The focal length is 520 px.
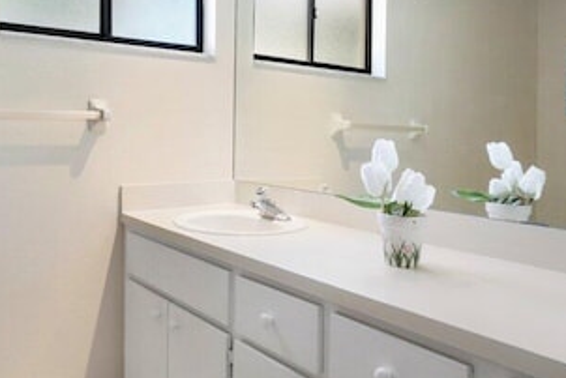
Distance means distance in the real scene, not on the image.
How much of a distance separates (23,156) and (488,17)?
1580mm

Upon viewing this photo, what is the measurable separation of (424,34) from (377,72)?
215 millimetres

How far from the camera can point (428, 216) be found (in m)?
1.68

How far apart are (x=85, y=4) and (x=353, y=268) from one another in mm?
1463

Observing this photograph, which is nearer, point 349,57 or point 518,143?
point 518,143

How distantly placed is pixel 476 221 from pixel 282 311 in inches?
24.9

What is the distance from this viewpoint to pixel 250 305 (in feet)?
4.77

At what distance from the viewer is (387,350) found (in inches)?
44.1

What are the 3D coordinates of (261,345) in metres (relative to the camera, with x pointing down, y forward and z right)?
(0.39, 1.43, -0.07)

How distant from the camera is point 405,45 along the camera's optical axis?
1.73 metres

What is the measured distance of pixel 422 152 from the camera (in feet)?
5.51

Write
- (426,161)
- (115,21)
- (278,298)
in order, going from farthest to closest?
(115,21), (426,161), (278,298)

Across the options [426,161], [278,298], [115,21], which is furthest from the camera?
[115,21]

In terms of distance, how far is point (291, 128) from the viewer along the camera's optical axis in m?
2.17

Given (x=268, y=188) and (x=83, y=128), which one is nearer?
(x=83, y=128)

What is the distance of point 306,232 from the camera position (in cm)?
181

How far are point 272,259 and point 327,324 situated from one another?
0.78ft

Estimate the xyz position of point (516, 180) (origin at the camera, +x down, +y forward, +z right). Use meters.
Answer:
(-0.04, 1.51, 0.62)

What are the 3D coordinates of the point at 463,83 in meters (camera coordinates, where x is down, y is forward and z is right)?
(-0.32, 1.58, 0.52)

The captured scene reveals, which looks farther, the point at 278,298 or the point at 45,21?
the point at 45,21

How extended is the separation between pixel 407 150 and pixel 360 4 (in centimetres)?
58

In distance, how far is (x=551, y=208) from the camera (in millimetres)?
1451

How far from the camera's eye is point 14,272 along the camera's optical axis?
6.01 feet
